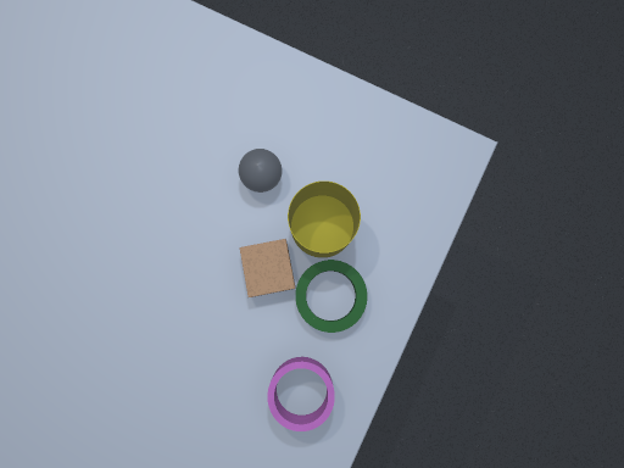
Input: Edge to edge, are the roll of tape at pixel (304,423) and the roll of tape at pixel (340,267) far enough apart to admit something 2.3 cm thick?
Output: yes
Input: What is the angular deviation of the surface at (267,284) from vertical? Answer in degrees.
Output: 90
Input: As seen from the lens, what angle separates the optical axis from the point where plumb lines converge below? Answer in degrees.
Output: 7
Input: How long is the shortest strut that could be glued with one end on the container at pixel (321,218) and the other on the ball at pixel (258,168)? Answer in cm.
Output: 4.2
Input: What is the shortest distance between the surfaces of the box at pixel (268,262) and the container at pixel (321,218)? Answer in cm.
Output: 1.1
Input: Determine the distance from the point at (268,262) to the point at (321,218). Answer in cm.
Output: 11.0
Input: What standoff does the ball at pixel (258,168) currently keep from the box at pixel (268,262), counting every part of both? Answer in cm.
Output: 7.7
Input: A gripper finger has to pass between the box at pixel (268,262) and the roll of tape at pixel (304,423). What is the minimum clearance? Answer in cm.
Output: 10.2
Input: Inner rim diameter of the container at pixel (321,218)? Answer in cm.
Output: 9.9
